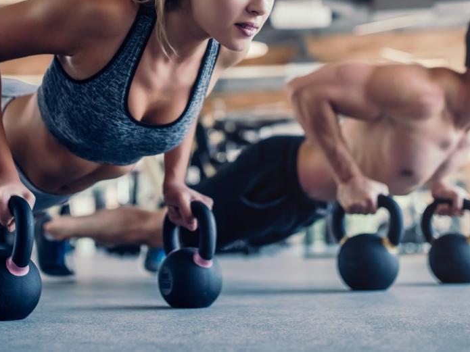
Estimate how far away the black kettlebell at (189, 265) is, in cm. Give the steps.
Edges: (194, 201), (206, 307)
Actual size ≈ 20.7 cm
Apparent size = √((206 − 194)² + (307 − 201)²) = 107 px
Focal length ≈ 700 px
Depth = focal length × actual size / apparent size = 700 × 20.7 / 107 = 135.4 cm
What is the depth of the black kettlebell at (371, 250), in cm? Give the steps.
Edges: (380, 195), (380, 290)
Actual size ≈ 23.9 cm
Apparent size = 290 − 195 = 95 px
Depth = focal length × actual size / apparent size = 700 × 23.9 / 95 = 176.1 cm
